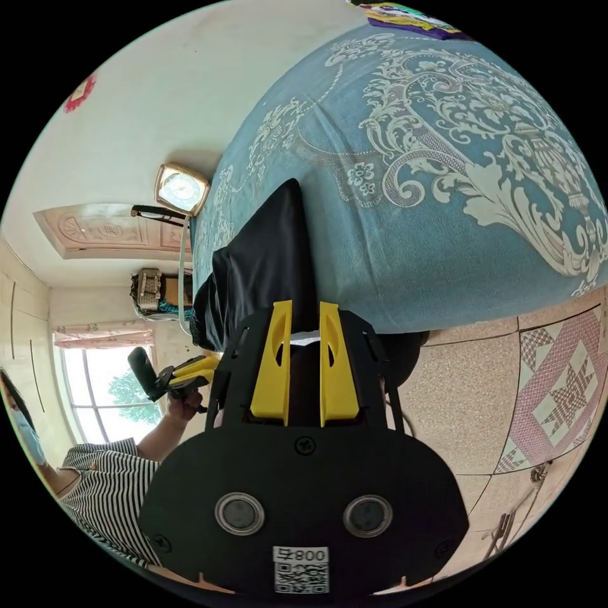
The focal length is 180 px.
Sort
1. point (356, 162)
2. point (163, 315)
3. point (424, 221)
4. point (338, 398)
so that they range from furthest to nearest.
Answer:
point (163, 315) → point (356, 162) → point (424, 221) → point (338, 398)

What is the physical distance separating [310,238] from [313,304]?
0.089 m

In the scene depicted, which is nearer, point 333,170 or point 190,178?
point 333,170

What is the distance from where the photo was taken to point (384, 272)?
0.500 feet

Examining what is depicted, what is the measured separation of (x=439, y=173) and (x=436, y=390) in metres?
0.650

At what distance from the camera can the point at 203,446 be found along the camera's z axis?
0.041 m

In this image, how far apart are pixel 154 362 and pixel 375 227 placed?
3.346 metres

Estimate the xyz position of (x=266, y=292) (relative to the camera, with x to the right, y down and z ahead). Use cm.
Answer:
(-6.5, -2.7, 28.6)

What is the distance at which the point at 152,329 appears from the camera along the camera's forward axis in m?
2.199

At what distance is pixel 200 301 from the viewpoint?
62.2cm

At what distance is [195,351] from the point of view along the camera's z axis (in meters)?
2.668

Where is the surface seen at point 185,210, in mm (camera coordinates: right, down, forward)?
(-849, -689, 966)

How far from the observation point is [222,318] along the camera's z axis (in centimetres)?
48.6

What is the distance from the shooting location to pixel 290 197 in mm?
229

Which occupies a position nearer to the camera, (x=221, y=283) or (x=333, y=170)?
(x=333, y=170)

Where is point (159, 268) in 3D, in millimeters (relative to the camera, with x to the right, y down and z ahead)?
(-1947, -537, 1835)

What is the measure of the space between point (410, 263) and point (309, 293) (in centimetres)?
11.8

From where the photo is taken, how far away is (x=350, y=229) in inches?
7.04

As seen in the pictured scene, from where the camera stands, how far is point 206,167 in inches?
28.83

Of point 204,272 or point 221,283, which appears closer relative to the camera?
point 221,283

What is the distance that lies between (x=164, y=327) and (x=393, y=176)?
10.836 ft

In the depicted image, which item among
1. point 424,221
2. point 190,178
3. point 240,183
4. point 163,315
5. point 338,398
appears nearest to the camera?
point 338,398

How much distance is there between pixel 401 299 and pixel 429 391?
0.588 m
